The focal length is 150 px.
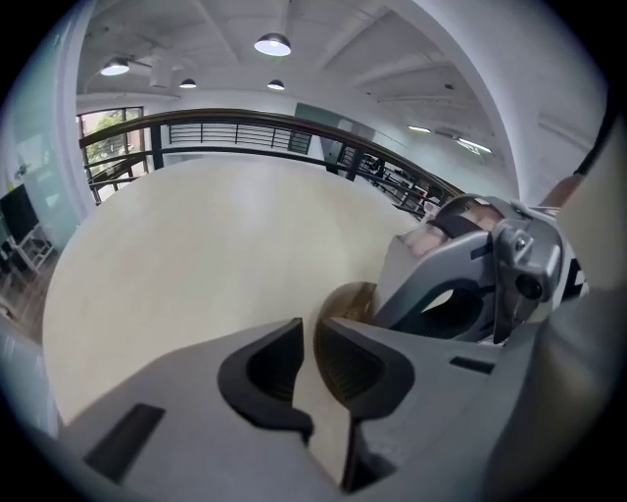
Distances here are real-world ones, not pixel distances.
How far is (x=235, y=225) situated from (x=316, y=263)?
0.494 ft

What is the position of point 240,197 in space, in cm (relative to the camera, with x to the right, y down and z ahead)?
(-16.3, -11.4, 30.8)

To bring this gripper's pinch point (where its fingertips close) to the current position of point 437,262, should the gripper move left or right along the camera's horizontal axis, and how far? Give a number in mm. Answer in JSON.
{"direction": "right", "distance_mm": 65}

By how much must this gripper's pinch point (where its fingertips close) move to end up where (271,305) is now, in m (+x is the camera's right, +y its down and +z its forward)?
(-0.052, 0.011, 0.044)

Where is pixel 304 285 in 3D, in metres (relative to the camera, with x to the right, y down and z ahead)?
(-0.010, 0.049, 0.184)

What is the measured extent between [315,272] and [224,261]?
125 millimetres

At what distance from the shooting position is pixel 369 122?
4.778 metres

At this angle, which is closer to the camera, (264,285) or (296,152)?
(264,285)

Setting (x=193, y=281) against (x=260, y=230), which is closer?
(x=193, y=281)

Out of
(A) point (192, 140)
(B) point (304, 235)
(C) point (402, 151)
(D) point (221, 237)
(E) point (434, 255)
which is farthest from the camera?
(C) point (402, 151)

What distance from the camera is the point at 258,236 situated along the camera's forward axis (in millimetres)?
229

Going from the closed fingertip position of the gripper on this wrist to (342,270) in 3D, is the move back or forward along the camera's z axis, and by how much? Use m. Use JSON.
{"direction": "forward", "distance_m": 0.112}

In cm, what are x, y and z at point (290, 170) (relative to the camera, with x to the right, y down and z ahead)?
(-8.7, -31.5, 55.6)

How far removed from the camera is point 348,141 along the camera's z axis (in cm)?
81.7

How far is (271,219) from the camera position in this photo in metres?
0.274

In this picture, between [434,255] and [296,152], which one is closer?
[434,255]

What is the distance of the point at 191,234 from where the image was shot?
19.4 centimetres

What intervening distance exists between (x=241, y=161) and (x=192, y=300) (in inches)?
23.15

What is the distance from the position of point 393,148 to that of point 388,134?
0.679 metres

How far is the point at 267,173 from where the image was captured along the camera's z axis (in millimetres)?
466

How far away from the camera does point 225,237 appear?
21.0cm

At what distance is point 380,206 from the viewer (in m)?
0.512

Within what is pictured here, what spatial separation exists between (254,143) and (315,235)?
671.5 centimetres

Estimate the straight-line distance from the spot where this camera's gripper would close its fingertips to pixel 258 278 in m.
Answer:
0.099

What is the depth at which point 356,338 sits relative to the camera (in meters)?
0.070

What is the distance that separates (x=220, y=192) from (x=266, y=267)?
0.249 meters

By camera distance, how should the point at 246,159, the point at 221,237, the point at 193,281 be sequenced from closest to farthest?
1. the point at 193,281
2. the point at 221,237
3. the point at 246,159
